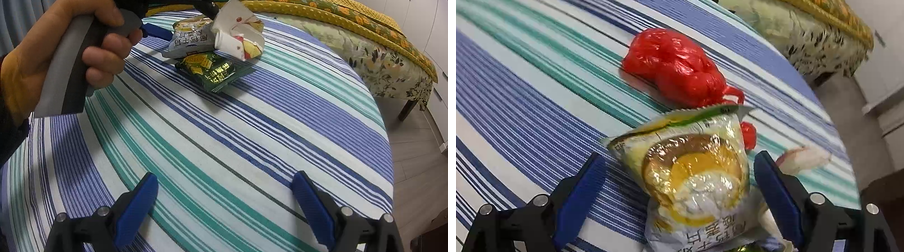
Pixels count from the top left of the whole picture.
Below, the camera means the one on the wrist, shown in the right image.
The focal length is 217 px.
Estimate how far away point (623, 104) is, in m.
0.15
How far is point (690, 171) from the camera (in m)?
0.10
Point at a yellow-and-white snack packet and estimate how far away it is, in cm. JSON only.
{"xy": [699, 181], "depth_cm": 10.1}
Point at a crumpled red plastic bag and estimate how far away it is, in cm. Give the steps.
Location: (677, 68)
Edge pixels: (669, 99), (702, 48)
Size in the image = √((702 − 669)² + (99 − 48)²) = 61 px
Actual size ≈ 4.5 cm
Distance = focal length × actual size / size in the image = 217 × 4.5 / 61 = 16.0 cm
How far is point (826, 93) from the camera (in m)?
1.18
